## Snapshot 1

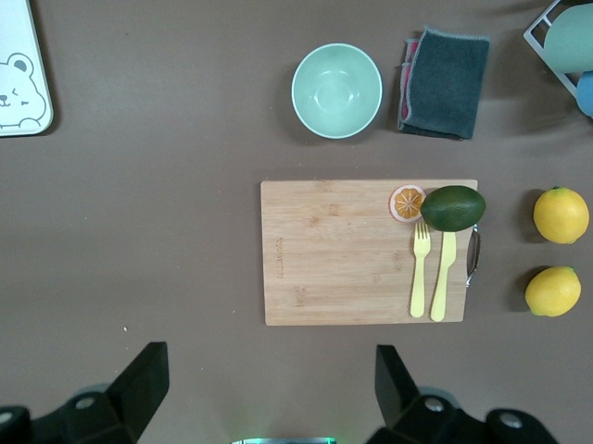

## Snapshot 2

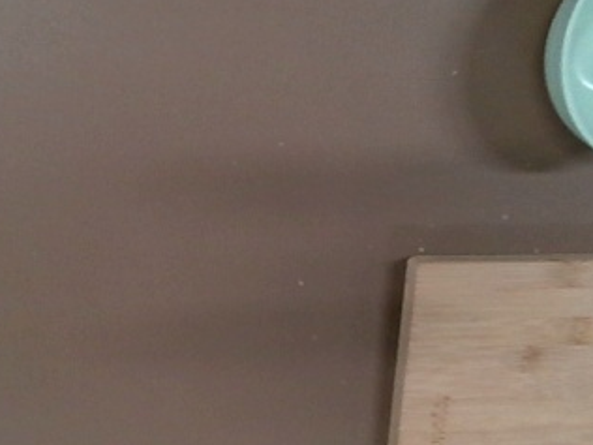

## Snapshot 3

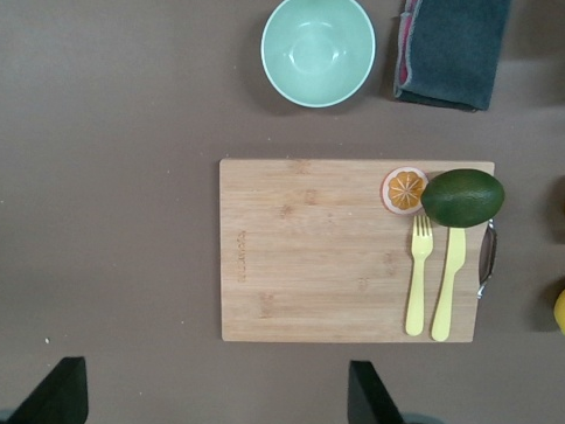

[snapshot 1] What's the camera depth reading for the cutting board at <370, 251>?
Looks like 56 centimeters.
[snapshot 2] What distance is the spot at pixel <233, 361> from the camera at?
Around 44 centimeters.
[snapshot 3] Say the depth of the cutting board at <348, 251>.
Roughly 57 centimeters.
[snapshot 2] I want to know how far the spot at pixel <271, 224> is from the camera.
Approximately 43 centimeters.
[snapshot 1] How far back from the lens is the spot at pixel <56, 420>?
About 10 centimeters.
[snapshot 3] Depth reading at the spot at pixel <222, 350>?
About 61 centimeters from the camera.
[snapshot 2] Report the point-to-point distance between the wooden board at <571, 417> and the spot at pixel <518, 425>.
My estimate is 4 centimeters.
